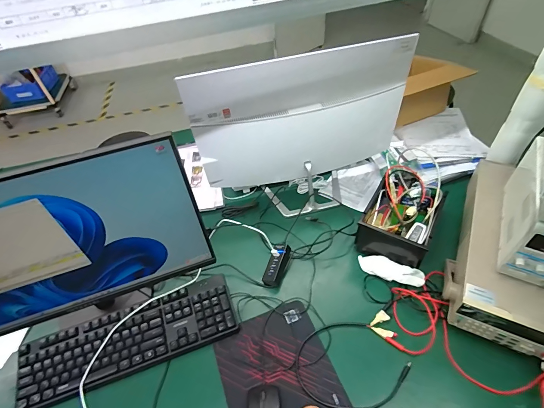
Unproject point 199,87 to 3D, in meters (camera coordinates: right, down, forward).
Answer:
(-0.156, -0.252, 0.674)

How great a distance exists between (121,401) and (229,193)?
1.968 ft

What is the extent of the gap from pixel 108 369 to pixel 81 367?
0.185 feet

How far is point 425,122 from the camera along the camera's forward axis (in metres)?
1.119

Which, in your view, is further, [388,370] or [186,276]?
[186,276]

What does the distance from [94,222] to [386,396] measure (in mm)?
605

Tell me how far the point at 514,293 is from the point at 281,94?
0.637 meters

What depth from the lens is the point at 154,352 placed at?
0.634m

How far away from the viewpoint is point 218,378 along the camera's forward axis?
0.619m

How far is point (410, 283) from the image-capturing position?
710 mm

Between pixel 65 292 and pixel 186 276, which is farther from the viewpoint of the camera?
pixel 186 276

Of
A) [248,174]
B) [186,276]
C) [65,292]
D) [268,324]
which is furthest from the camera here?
[248,174]

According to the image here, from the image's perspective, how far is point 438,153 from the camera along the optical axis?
39.65 inches

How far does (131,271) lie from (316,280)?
415 mm

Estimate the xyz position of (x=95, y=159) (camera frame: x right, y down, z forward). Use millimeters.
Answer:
(-245, -62, 433)

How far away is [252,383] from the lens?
0.605 m

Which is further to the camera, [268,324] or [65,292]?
[268,324]

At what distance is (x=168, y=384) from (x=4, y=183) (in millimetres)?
462

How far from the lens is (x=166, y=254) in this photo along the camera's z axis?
24.13 inches

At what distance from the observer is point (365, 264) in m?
0.765

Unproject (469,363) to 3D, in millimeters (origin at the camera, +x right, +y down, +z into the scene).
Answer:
(420, 341, 664)

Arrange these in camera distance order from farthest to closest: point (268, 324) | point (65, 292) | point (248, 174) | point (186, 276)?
point (248, 174)
point (186, 276)
point (268, 324)
point (65, 292)

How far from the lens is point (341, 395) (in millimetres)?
579
